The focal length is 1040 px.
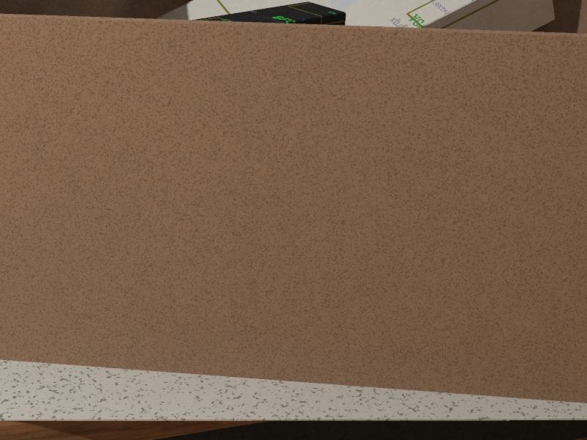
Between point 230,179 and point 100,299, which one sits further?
point 100,299

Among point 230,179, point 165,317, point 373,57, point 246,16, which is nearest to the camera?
point 373,57

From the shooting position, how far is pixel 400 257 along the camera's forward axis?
1.961ft

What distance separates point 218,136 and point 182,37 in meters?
0.06

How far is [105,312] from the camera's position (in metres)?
0.64

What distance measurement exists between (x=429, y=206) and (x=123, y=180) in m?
0.18

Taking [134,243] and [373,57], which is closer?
[373,57]

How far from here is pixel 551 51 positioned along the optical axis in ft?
1.77

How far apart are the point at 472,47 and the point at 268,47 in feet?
0.35

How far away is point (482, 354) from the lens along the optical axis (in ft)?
2.02

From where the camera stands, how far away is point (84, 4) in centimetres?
79.7

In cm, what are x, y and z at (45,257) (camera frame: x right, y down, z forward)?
(-15.0, 2.3, 62.8)

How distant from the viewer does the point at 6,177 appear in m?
0.61

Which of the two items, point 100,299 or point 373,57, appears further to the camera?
point 100,299

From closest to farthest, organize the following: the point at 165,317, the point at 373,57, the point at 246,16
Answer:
the point at 373,57 → the point at 165,317 → the point at 246,16

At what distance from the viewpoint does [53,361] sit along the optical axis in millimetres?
658

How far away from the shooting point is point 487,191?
0.57m

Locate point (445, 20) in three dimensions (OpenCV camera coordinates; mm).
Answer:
(117, -153, 801)

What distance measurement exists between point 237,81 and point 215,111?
2.1cm

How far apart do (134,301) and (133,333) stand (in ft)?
0.07

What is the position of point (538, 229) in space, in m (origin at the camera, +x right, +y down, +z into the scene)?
(0.137, 0.006, 0.580)

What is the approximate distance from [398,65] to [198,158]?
0.408 ft

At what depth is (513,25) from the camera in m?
0.83
